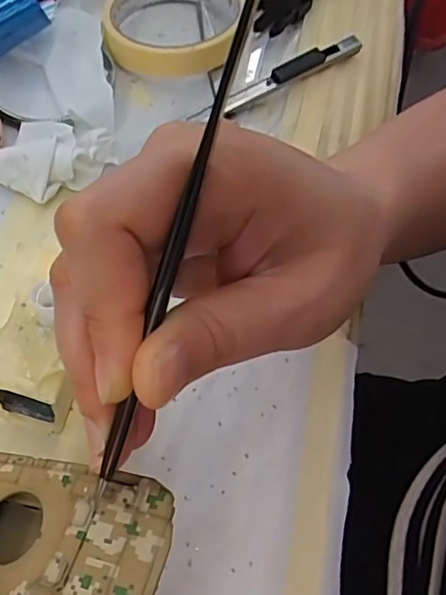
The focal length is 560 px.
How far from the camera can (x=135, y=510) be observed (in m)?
0.148

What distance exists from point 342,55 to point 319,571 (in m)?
0.308

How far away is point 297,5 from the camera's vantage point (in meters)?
0.424

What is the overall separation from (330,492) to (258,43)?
0.305 m

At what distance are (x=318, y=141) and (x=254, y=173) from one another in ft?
0.744

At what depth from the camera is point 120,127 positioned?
13.82 inches

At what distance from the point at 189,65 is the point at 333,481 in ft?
0.848

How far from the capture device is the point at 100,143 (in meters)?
0.324

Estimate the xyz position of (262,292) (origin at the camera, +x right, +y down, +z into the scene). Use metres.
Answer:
(0.009, 0.001, 0.152)

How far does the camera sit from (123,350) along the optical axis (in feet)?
0.425

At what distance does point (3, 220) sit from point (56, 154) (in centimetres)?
4.5

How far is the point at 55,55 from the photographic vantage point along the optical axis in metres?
0.370

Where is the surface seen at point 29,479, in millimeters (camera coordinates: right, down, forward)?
(-63, 59, 166)

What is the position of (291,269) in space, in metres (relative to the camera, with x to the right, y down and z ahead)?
(0.016, -0.005, 0.159)

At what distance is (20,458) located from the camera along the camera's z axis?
6.85 inches

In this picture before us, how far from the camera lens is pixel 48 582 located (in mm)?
136

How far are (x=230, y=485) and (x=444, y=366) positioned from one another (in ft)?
1.107

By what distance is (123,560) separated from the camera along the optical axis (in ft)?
0.453
